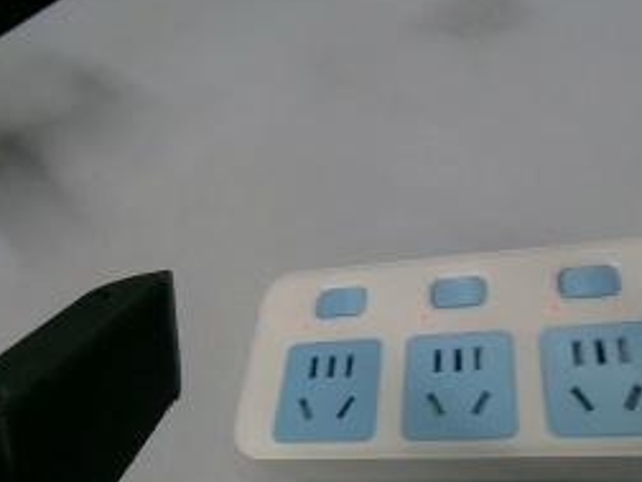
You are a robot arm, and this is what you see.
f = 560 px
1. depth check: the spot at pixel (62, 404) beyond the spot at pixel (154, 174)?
No.
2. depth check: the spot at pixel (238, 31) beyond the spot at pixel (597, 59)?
Yes.
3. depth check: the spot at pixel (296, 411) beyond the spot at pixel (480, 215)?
No.
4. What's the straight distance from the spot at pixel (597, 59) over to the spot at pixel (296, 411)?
They're about 22.0 cm apart.
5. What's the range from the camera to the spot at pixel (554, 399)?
14.9 cm, roughly.
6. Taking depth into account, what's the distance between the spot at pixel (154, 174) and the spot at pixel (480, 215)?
About 19.8 cm, straight-line.
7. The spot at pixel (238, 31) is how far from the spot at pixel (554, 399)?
About 34.6 cm apart.
